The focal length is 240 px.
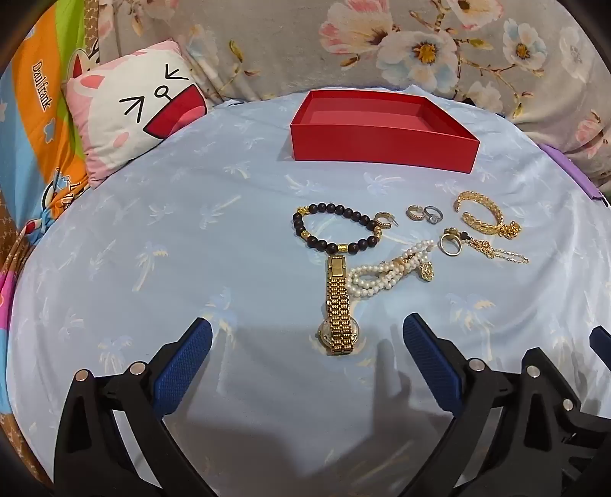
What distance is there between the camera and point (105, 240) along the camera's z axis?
0.682ft

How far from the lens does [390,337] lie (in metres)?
0.12

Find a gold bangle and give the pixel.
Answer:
(483, 216)

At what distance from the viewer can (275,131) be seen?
14.39 inches

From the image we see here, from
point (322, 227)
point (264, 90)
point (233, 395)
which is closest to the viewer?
point (233, 395)

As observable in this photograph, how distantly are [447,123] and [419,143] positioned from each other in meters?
0.14

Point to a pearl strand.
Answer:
(386, 273)

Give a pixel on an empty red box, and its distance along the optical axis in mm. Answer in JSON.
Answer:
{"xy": [382, 149], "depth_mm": 250}

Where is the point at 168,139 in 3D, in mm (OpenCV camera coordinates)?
(-319, -252, 435)

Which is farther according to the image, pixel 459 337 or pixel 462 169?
pixel 462 169

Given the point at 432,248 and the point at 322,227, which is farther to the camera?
the point at 322,227

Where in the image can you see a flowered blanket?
(420, 42)

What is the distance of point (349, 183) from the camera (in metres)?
0.23

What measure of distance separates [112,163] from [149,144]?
0.10 meters

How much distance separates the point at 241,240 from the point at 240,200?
0.06 meters

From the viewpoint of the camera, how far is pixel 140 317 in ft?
0.46

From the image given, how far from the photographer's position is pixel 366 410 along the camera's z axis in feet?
0.32

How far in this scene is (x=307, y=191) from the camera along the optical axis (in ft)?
0.75

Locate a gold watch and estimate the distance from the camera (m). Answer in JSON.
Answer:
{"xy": [338, 302], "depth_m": 0.137}

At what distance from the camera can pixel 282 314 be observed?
0.14 metres

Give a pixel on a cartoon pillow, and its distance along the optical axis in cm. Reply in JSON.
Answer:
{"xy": [130, 111], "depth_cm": 33.6}

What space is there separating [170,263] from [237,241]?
0.06 metres

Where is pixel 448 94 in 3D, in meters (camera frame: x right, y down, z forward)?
(0.391, -0.421, 0.451)
